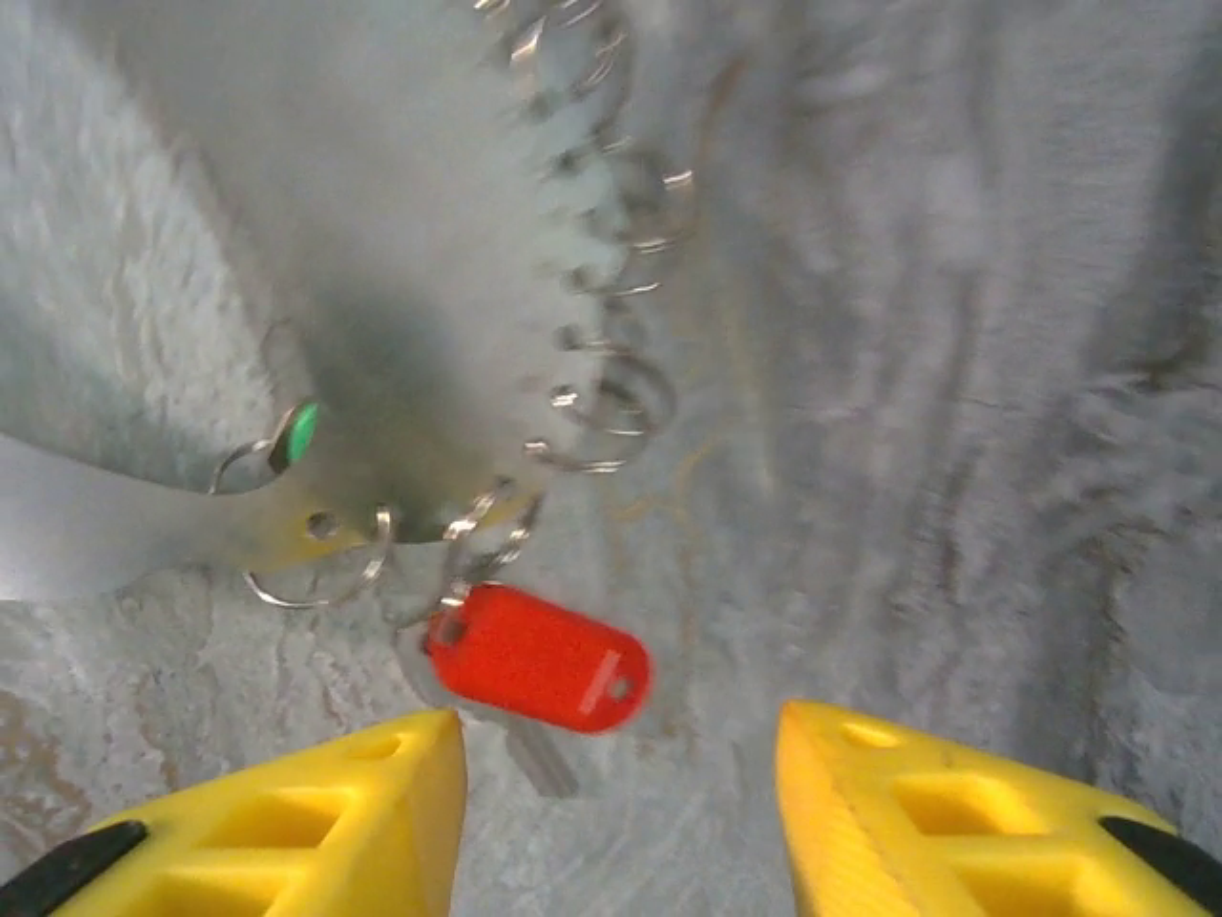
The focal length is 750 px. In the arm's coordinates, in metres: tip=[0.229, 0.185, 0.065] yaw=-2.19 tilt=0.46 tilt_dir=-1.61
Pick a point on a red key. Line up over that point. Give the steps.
Red key: pixel (527, 658)
Going straight down, the gripper lands at: (516, 603)
Offset right in the image ≈ 0.002 m
Offset up in the image ≈ -0.011 m
Image right, in the arm's axes = (cos(yaw), sin(yaw)) = (cos(-2.19), sin(-2.19)) = (-0.580, -0.814)
Image up, in the arm's axes = (-sin(yaw), cos(yaw)) = (0.814, -0.580)
Move = offset right * image right + offset up * image up = 0.002 * (-0.580, -0.814) + (-0.011) * (0.814, -0.580) = (-0.010, 0.005) m
Target = tip + move = (0.229, 0.185) + (-0.010, 0.005) = (0.219, 0.190) m
Length of the move = sqrt((-0.010)^2 + 0.005^2) = 0.011 m
Lined up already (within 0.02 m)? 0.011 < 0.02, so yes
